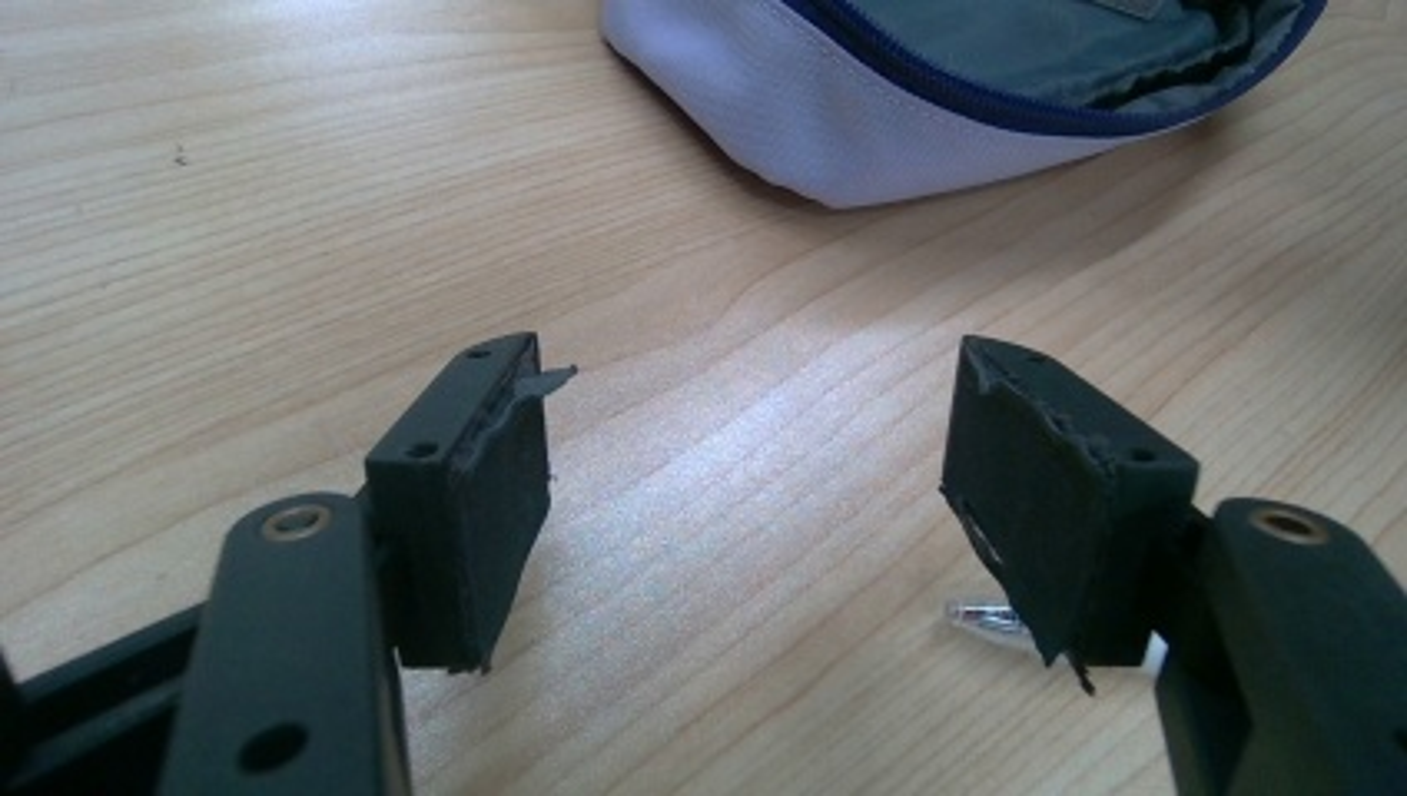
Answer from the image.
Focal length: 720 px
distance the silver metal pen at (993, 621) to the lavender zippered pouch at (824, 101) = 10.7 cm
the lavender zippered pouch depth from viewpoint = 15.0 cm
